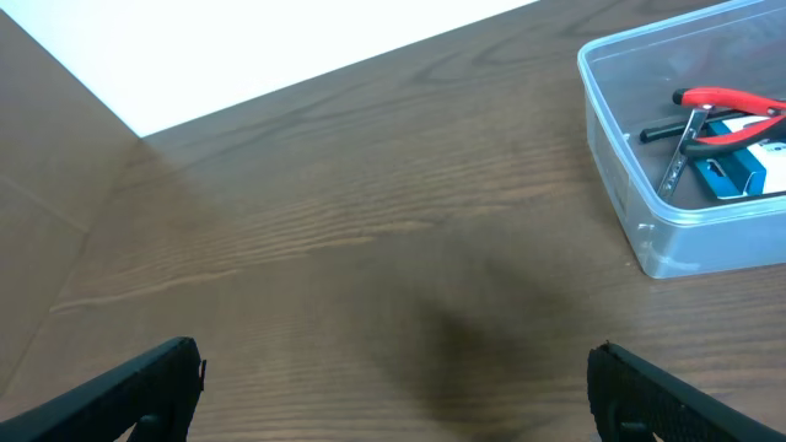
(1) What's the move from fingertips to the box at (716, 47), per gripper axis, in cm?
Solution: About 25.9 centimeters right, 5.9 centimeters up and 27.9 centimeters forward.
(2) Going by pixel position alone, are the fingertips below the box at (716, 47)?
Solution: Yes.
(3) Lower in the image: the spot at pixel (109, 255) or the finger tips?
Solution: The finger tips are lower in the image.
